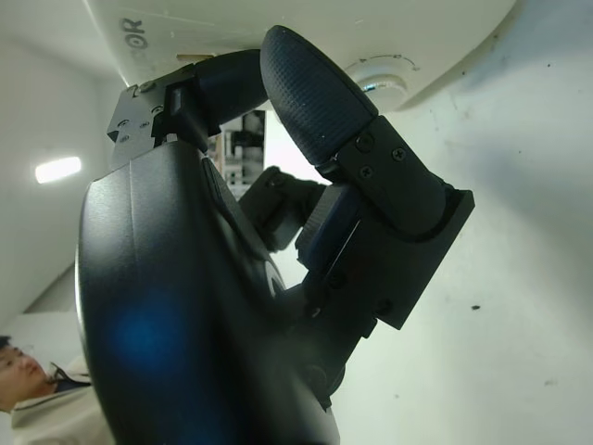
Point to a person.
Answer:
[27, 389]

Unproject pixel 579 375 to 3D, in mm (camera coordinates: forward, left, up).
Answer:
(101, -113, -62)

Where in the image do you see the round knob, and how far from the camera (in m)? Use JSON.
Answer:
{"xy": [384, 73], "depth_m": 0.133}

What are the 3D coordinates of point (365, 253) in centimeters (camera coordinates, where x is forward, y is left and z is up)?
(7.4, -2.0, -1.0)

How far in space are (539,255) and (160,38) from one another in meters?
0.185

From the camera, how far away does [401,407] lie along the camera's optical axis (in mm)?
200

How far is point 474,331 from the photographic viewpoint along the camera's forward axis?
14.5 centimetres

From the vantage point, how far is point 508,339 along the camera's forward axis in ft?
0.423

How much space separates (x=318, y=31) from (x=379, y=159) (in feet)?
0.246

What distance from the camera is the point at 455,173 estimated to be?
0.156 m

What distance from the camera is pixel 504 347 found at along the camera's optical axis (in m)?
0.130

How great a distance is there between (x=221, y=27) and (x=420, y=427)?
0.837 feet

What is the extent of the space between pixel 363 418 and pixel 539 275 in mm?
207

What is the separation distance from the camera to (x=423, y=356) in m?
0.178

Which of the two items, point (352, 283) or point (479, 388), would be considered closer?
point (352, 283)

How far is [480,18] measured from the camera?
0.373ft

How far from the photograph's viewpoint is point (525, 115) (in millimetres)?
121

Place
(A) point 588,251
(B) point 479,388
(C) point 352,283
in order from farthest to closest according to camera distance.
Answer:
1. (B) point 479,388
2. (A) point 588,251
3. (C) point 352,283

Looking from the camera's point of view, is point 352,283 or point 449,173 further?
point 449,173
